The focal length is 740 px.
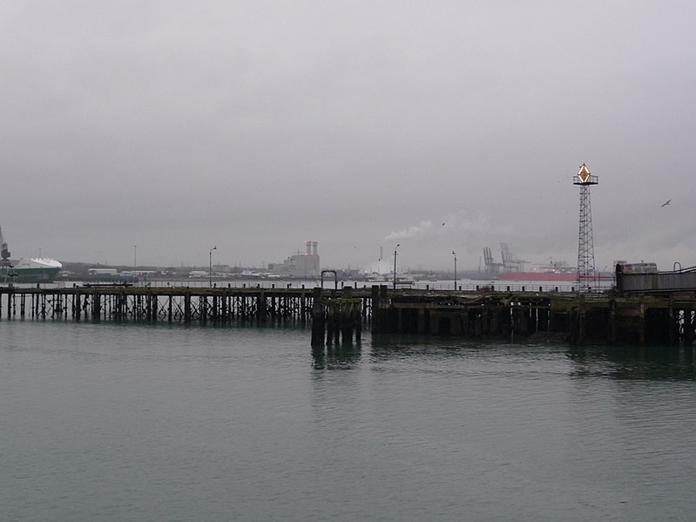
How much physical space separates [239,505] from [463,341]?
135 ft

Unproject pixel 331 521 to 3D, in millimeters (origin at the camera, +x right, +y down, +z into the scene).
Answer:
(-470, 7388, 21030)

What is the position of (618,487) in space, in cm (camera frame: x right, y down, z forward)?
(865, 724, 2369)

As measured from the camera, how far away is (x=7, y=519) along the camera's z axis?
20728mm

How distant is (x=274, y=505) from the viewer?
22.2 metres

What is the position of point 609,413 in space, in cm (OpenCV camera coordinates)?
(1188, 693, 3372)

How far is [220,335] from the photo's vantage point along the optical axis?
230 ft

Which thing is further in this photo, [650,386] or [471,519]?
[650,386]

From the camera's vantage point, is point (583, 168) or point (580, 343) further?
point (583, 168)

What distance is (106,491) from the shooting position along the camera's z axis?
23.3 m

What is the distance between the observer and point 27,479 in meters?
24.2

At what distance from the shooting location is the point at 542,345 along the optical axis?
2311 inches

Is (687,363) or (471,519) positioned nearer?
(471,519)

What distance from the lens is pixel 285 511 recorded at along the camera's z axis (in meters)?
21.8

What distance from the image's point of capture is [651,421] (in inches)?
1260

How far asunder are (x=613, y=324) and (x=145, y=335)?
4181 centimetres

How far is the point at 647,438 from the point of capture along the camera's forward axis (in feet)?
95.9

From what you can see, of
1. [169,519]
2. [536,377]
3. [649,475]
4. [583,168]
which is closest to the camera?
[169,519]

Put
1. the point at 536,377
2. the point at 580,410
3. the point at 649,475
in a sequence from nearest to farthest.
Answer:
the point at 649,475
the point at 580,410
the point at 536,377

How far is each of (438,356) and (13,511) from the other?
113 ft

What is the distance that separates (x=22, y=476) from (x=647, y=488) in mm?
20341

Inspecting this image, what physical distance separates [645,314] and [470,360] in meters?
17.4

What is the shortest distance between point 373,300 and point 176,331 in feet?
70.1
